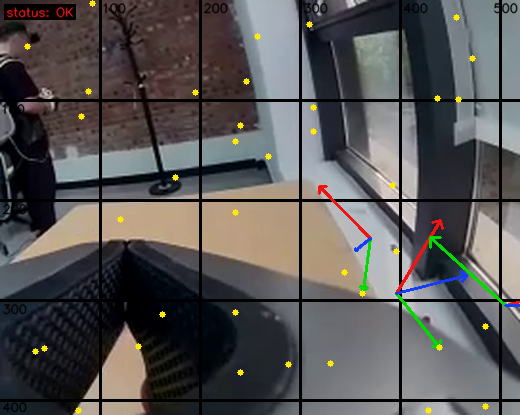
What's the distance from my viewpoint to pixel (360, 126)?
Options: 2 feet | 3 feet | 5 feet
5 feet
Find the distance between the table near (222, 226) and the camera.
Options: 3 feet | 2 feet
2 feet
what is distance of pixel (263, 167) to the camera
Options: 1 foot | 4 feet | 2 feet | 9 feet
9 feet
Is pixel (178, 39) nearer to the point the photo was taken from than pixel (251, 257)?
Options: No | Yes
No
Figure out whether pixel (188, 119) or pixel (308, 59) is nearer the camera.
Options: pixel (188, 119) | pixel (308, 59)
pixel (308, 59)
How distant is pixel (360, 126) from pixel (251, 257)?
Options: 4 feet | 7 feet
4 feet
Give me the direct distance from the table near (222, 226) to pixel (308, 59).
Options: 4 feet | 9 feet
4 feet
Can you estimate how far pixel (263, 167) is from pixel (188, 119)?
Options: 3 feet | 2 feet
3 feet
